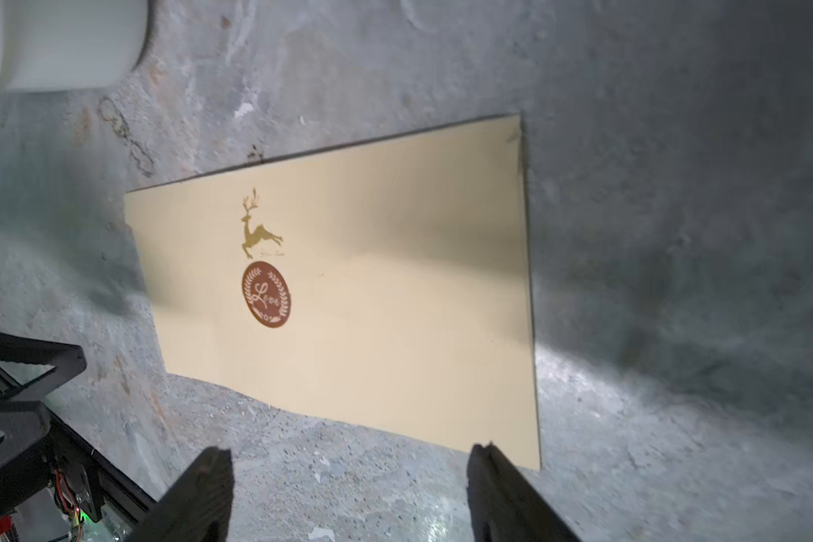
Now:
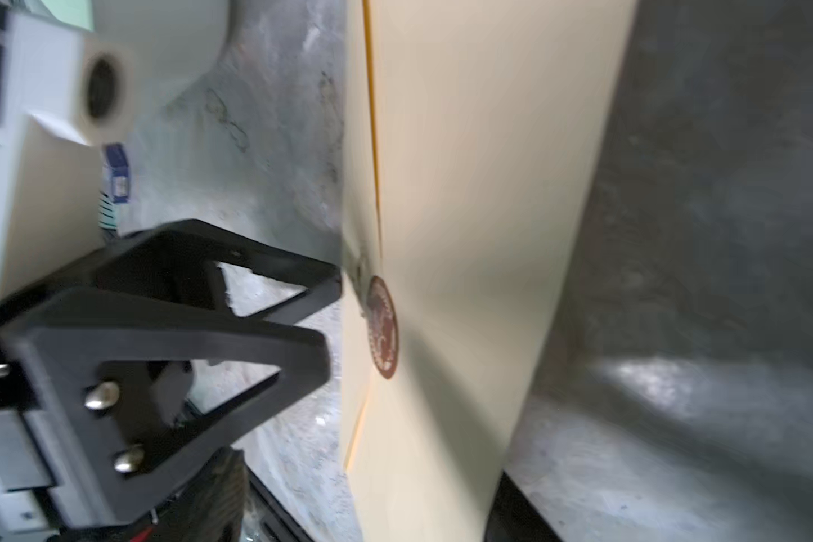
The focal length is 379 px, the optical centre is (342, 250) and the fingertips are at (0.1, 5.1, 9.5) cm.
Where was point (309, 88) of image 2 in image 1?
[236, 152]
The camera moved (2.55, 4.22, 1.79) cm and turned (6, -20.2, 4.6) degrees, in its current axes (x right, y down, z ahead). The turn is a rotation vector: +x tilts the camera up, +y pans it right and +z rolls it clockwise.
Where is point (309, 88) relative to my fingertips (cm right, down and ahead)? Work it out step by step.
In image 1: (236, 152)
Lens distortion: small
Corrected for the turn = (236, 152) rotated by (-6, 20.2, -4.6) degrees = (368, 199)
Disparity in y = 199 - 88 = 111 px
Pixels from centre = 199 - 250 = -51 px
Depth = (focal length × move down - pixels from centre × move ahead) / disparity = (379 × 4.22 - (-51) × 1.79) / 111 = (1599.38 - (-91.29)) / 111 = 1690.67 / 111 = 15.2 cm
Right of the camera ≈ -1.3 cm
Down from the camera ≈ -6.0 cm
From the fingertips = (right, down, depth) - fingertips = (-1.3, -6.0, 15.2) - (0.1, 5.1, 9.5) = (-1.4, -11.1, 5.7) cm
Between the fingers? no
